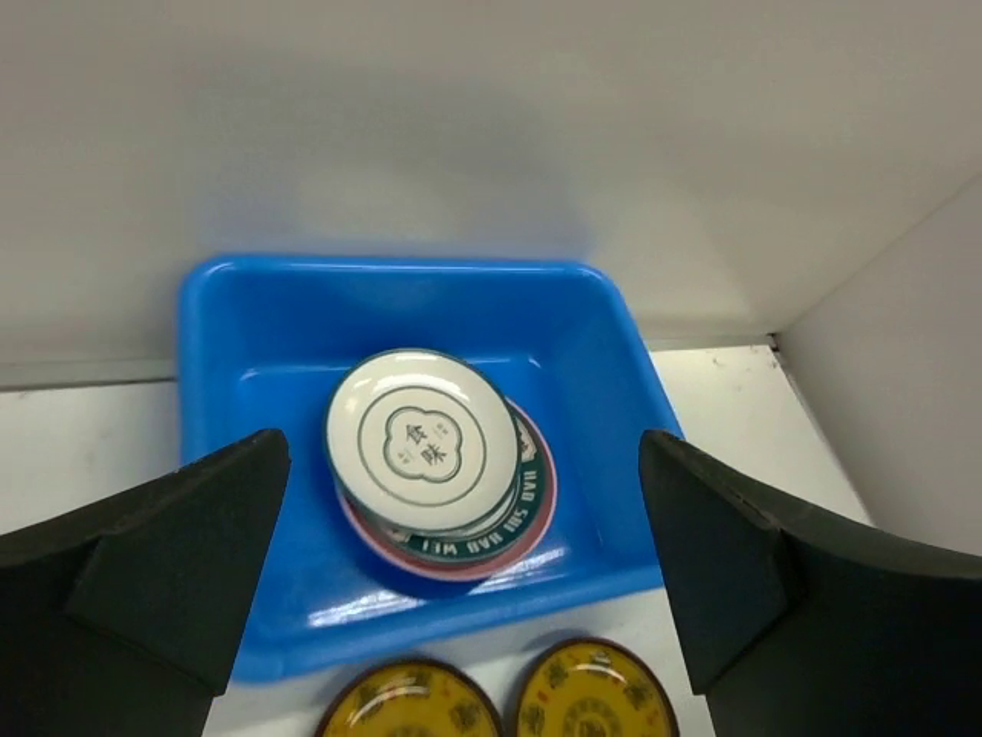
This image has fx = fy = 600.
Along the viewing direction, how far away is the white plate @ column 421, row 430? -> 21.8 inches
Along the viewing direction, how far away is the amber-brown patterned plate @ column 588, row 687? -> 19.9 inches
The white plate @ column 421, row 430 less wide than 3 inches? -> Nope
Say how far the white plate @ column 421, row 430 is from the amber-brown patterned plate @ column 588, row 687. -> 10.4 inches
